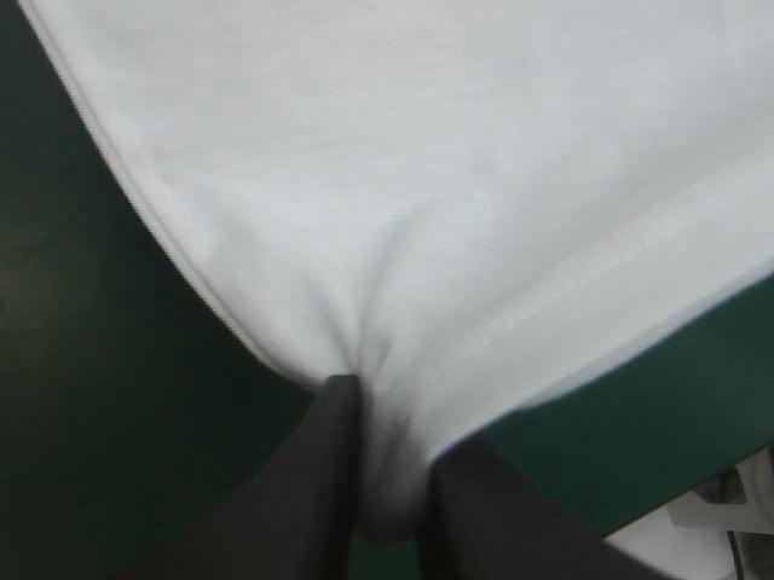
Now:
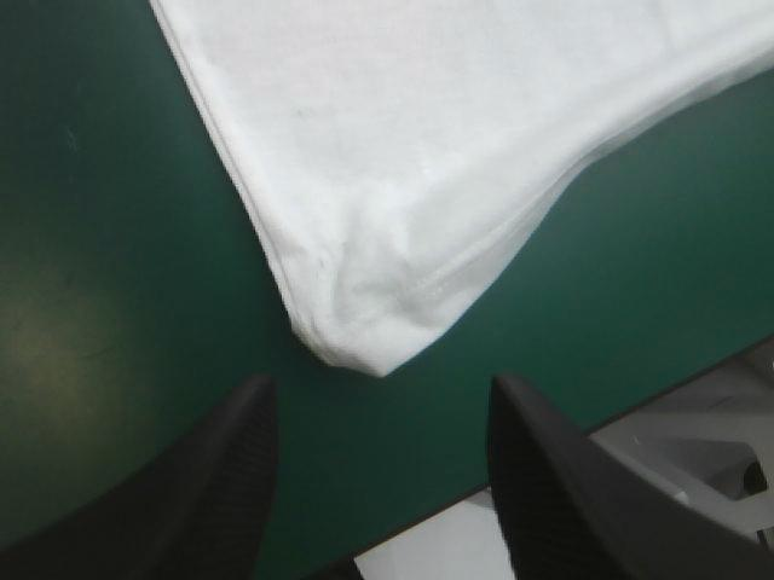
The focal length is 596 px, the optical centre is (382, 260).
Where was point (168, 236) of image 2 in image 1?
[136, 389]
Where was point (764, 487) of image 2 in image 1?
[741, 497]
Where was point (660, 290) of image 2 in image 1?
[686, 398]
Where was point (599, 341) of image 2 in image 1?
[618, 454]
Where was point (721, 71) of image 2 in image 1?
out of view
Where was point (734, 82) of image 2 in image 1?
out of view
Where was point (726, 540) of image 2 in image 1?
on the gripper
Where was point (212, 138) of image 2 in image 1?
[183, 275]
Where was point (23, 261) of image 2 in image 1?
out of view
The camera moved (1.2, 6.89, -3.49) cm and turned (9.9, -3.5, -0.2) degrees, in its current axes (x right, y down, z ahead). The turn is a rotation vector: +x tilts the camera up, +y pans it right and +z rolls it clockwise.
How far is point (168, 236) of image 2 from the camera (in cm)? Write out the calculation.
Match in image 1: (136, 389)
Lens distortion: small
With the camera's turn undone = (136, 389) rotated by (-9.9, 3.5, 0.2) degrees = (165, 497)
Shift in y = 497 - 236 = 261 px
Pixels from centre = 497 - 260 = 237 px
Depth = (focal length · move down - pixels from centre · move ahead) / shift = (596 · 6.89 - 237 · (-3.49)) / 261 = (4106.44 - (-827.13)) / 261 = 4933.57 / 261 = 18.9 cm
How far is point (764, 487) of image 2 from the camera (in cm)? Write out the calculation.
Match in image 1: (741, 497)
Lens distortion: small
With the camera's turn undone = (741, 497) rotated by (-9.9, 3.5, 0.2) degrees = (829, 642)
Shift in y = 642 - 487 = 155 px
Pixels from centre = 642 - 260 = 382 px
Depth = (focal length · move down - pixels from centre · move ahead) / shift = (596 · 6.89 - 382 · (-3.49)) / 155 = (4106.44 - (-1333.18)) / 155 = 5439.62 / 155 = 35.1 cm
